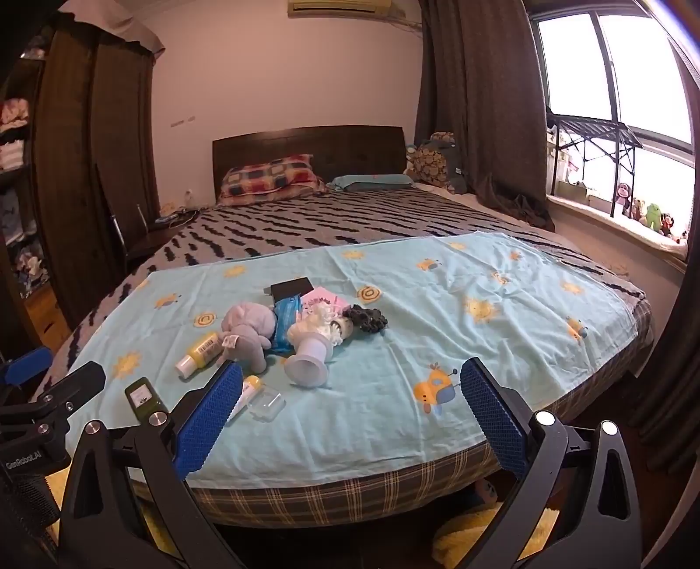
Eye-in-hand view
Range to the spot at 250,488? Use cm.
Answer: Approx. 19.8 cm
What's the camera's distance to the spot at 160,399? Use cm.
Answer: Approx. 23.2 cm
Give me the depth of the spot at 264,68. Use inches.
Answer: Approx. 56.9 in
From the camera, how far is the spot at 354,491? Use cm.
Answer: Approx. 21.3 cm
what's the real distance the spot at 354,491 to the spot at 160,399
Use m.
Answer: Approx. 0.233 m
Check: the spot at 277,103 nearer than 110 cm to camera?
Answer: No
